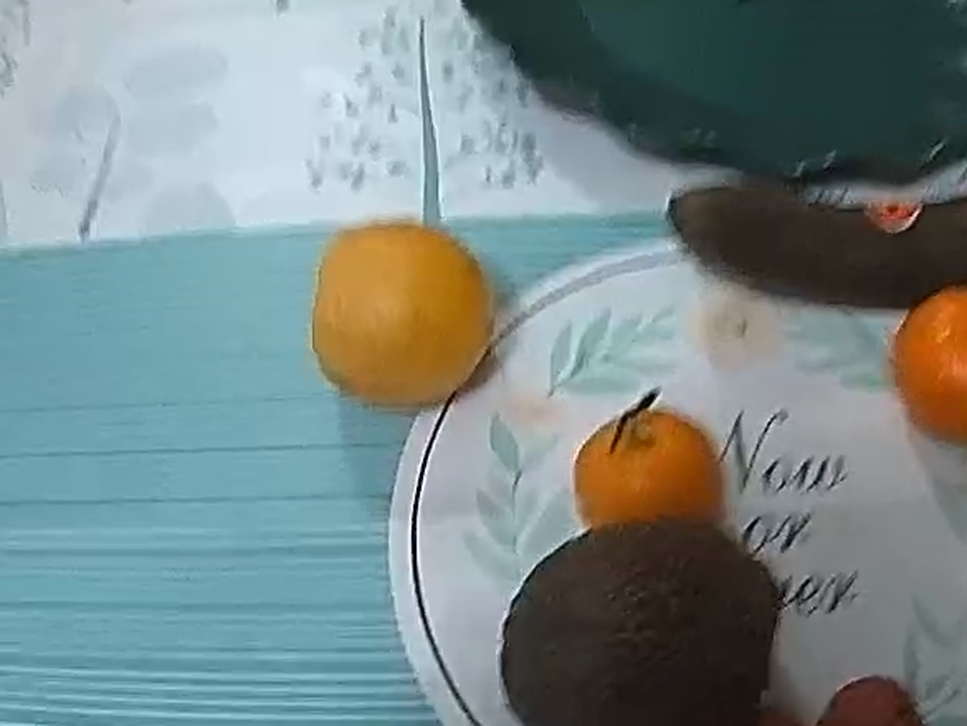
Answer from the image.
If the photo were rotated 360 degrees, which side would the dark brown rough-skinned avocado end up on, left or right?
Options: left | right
right
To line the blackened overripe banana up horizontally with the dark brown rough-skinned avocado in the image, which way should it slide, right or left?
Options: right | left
left
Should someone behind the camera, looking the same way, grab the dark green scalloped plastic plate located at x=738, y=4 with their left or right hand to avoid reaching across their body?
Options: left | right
right
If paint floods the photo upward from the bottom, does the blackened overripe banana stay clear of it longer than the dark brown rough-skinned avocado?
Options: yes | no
yes
